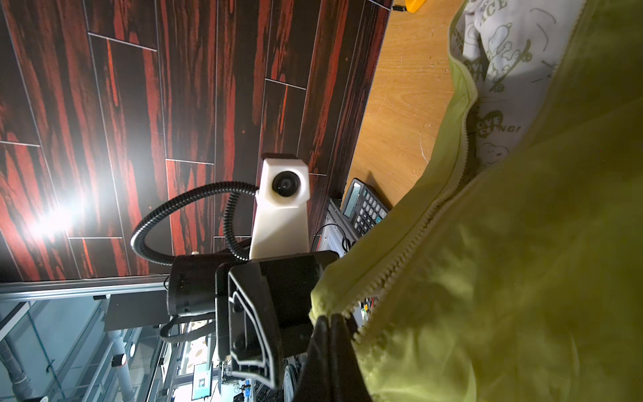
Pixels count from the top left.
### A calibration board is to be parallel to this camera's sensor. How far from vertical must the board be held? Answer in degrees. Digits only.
22

